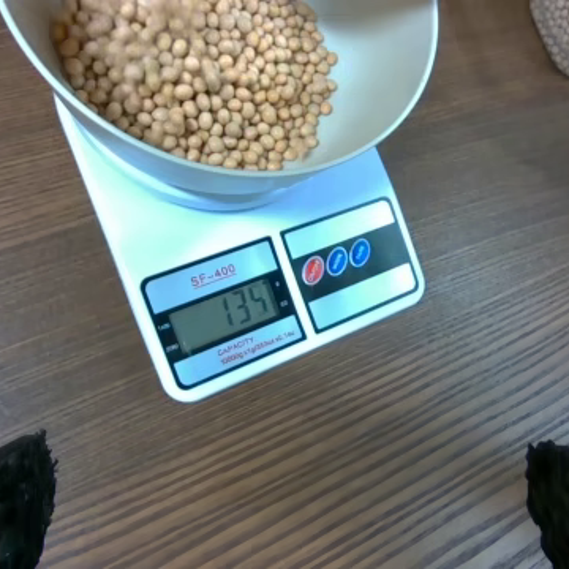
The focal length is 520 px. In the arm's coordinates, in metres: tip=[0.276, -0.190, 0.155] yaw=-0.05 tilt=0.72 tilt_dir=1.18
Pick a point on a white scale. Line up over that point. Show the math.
White scale: pixel (264, 274)
Going straight down, the gripper lands at: (205, 424)
Offset right in the picture: about 0.024 m
Offset up in the picture: about 0.073 m
Picture right, in the arm's axes = (cos(yaw), sin(yaw)) = (cos(-0.05), sin(-0.05)) = (0.999, -0.050)
Picture up, in the arm's axes = (-sin(yaw), cos(yaw)) = (0.050, 0.999)
Move = offset right * picture right + offset up * picture up = 0.024 * (0.999, -0.050) + 0.073 * (0.050, 0.999) = (0.028, 0.072) m
Target = tip + move = (0.276, -0.190) + (0.028, 0.072) = (0.304, -0.118) m
Length of the move = sqrt(0.028^2 + 0.072^2) = 0.077 m
Lined up before moving (within 0.02 m)? 0.077 >= 0.02, so no
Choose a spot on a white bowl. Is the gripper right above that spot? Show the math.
White bowl: pixel (381, 32)
Going straight down, the gripper lands at: (205, 424)
Offset right in the picture: about 0.065 m
Offset up in the picture: about 0.180 m
Picture right, in the arm's axes = (cos(yaw), sin(yaw)) = (cos(-0.05), sin(-0.05)) = (0.999, -0.050)
Picture up, in the arm's axes = (-sin(yaw), cos(yaw)) = (0.050, 0.999)
Move = offset right * picture right + offset up * picture up = 0.065 * (0.999, -0.050) + 0.180 * (0.050, 0.999) = (0.074, 0.177) m
Target = tip + move = (0.276, -0.190) + (0.074, 0.177) = (0.350, -0.013) m
Length of the move = sqrt(0.074^2 + 0.177^2) = 0.192 m
Lined up (within 0.02 m)? 0.192 >= 0.02, so no
